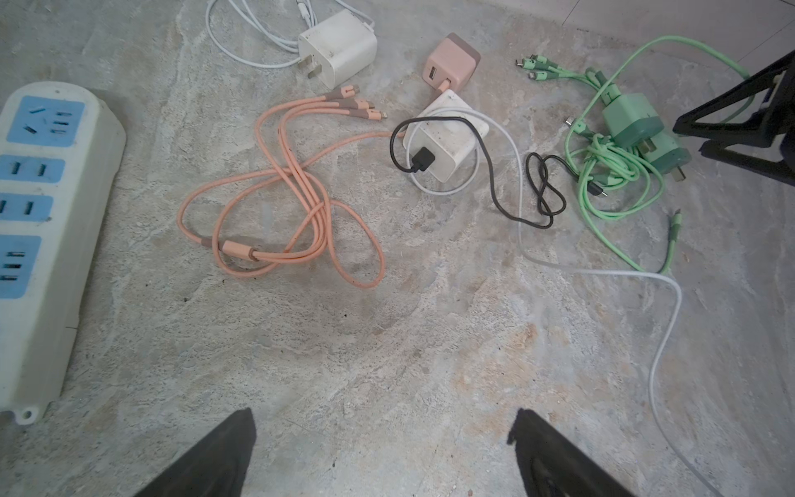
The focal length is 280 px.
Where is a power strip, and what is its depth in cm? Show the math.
Pixel: (62, 142)
Edges: (62, 83), (62, 382)
Size in the image = 382 - 83 = 299 px
True size ≈ 18.3 cm
Depth = focal length * true size / size in the image = 280 * 18.3 / 299 = 17.1 cm
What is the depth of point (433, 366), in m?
0.21
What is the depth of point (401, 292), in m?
0.23
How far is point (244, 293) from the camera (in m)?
0.20
